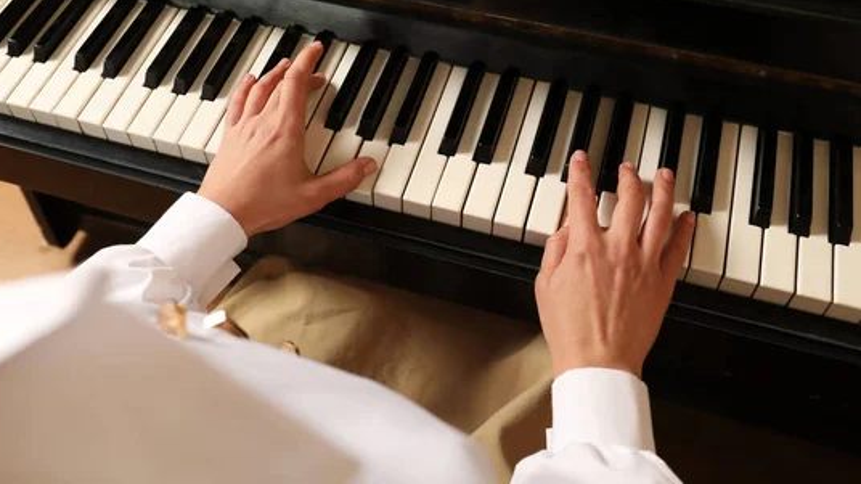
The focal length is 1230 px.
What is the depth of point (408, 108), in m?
0.878
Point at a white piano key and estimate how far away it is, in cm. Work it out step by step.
Location: (816, 245)
Edges: (812, 312), (823, 140)
Span in the image = sqrt((823 - 812)^2 + (312 - 140)^2) = 172 px
Real span ≈ 11.1 cm
Depth = focal length * real span / span in the image = 1230 * 11.1 / 172 = 79.4 cm
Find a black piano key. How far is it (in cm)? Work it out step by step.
Location: (840, 193)
Edges: (840, 243), (842, 140)
Span in the image = sqrt((842 - 840)^2 + (243 - 140)^2) = 103 px
Real span ≈ 6.8 cm
Depth = focal length * real span / span in the image = 1230 * 6.8 / 103 = 81.2 cm
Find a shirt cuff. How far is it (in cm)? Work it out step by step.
Location: (599, 410)
Edges: (553, 406), (649, 415)
Span in the image = sqrt((649 - 553)^2 + (415 - 406)^2) = 96 px
Real span ≈ 6.0 cm
Depth = focal length * real span / span in the image = 1230 * 6.0 / 96 = 76.9 cm
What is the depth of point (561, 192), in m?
0.833
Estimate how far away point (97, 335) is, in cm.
58.3
